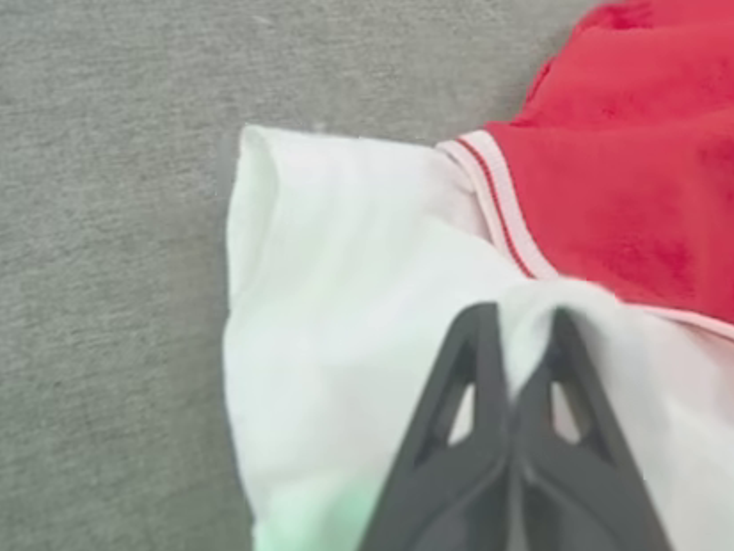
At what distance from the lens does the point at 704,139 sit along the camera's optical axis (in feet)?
0.686

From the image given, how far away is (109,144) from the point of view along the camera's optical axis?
204 mm

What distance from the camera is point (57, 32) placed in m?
0.220

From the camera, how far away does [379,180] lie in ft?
0.590

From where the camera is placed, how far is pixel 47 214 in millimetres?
193

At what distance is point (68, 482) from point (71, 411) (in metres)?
0.013

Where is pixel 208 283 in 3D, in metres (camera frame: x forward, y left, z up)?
(0.188, 0.032, -0.001)

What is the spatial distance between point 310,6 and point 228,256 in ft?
0.267

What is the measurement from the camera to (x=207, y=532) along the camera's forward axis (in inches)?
6.53

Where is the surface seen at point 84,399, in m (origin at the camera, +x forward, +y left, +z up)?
(0.175, 0.051, -0.022)

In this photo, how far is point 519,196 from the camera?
0.640 feet

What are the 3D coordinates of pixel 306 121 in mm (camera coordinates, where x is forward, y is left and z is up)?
(213, 14, 37)

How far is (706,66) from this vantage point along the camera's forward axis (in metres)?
0.228

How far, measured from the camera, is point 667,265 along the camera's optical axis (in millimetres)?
193
